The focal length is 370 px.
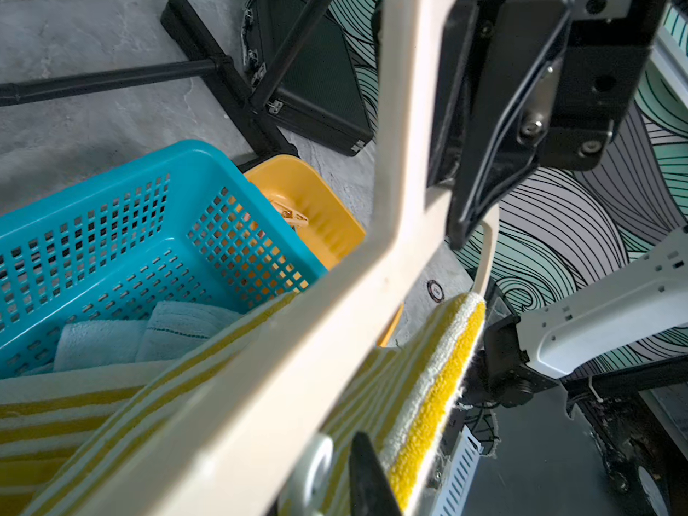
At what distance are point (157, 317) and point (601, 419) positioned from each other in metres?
0.894

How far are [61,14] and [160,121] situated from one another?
0.166 m

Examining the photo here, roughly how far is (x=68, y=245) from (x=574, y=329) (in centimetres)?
48.2

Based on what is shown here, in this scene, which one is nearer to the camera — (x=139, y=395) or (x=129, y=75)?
(x=139, y=395)

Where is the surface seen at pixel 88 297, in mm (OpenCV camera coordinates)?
(-228, 33, 311)

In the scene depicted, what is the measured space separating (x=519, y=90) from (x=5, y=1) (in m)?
0.550

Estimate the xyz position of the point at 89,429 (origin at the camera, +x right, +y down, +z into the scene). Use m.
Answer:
(-0.177, 0.111, 0.246)

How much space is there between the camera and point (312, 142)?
0.619m

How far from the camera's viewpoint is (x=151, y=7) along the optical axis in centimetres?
51.0

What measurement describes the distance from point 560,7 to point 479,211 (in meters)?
0.064

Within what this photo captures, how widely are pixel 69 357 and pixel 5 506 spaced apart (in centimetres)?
8.9

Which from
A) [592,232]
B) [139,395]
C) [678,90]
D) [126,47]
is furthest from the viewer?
[592,232]

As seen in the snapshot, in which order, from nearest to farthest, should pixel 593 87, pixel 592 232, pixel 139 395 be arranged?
1. pixel 593 87
2. pixel 139 395
3. pixel 592 232

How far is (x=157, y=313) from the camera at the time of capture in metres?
0.310

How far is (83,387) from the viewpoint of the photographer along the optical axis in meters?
0.257

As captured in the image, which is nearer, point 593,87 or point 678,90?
point 593,87

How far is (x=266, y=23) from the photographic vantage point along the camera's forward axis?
1.867ft

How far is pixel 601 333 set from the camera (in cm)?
40.1

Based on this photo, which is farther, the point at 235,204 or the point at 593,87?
the point at 235,204

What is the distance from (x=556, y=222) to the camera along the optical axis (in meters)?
0.722

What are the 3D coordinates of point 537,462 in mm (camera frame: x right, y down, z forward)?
(307, 306, 635)

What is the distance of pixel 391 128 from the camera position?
2.47 inches

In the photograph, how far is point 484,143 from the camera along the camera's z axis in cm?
11.5
